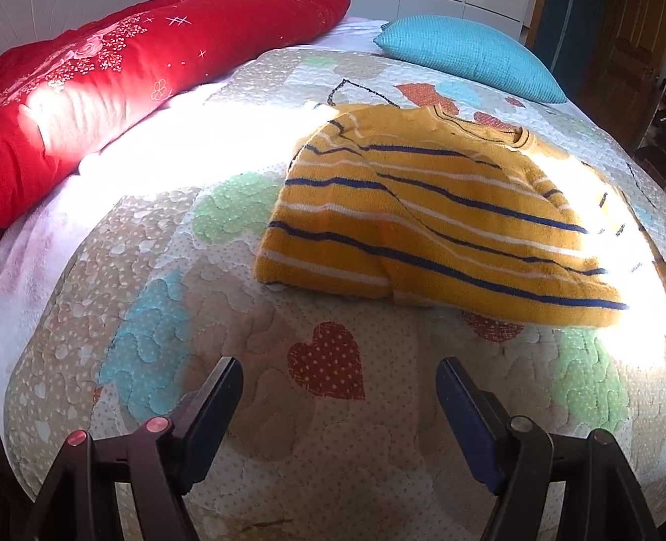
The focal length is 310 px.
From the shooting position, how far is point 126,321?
16.2 cm

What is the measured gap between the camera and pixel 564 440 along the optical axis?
0.058 m

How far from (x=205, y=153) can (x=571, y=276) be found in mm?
347

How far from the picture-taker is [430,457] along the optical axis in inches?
5.08

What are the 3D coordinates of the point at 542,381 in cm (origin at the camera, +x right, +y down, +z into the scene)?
(13.2, 6.9, 15.3)

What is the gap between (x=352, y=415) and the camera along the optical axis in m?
0.142

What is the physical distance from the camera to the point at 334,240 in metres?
0.179

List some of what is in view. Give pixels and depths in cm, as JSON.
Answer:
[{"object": "patchwork quilt", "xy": [151, 324], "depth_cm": 16.3}]

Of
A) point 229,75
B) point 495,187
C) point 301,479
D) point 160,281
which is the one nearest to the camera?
point 301,479

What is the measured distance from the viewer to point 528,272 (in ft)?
0.573

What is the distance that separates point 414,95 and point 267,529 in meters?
0.544

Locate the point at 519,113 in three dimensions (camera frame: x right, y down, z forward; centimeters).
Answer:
(33.8, -28.9, 43.5)

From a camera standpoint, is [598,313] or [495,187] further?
[495,187]

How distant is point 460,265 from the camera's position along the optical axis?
17.0cm

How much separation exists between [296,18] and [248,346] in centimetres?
76.8

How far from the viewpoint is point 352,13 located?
1.535 meters

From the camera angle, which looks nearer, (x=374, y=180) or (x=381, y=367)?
(x=381, y=367)

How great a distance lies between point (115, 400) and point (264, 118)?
13.09 inches
